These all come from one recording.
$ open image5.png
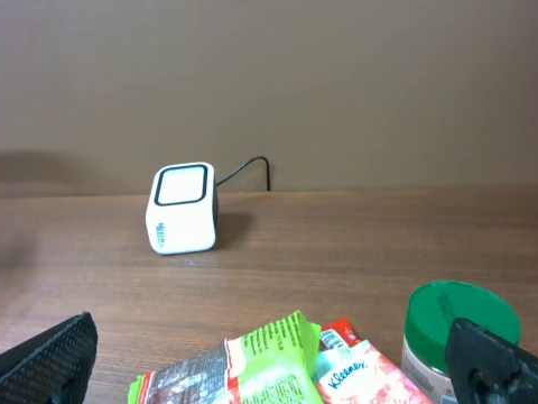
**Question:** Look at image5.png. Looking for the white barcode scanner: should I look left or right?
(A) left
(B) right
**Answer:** A

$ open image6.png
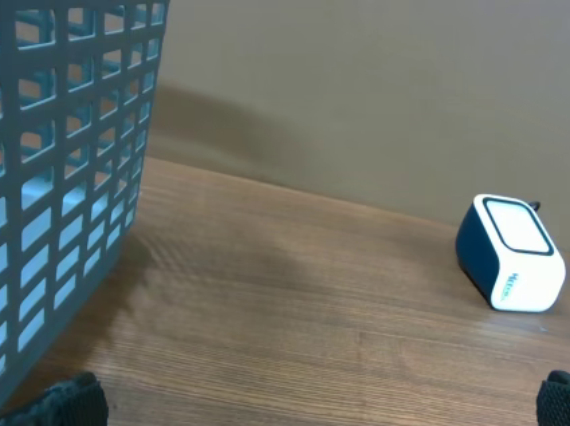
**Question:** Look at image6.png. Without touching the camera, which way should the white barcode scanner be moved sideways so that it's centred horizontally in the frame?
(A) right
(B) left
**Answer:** B

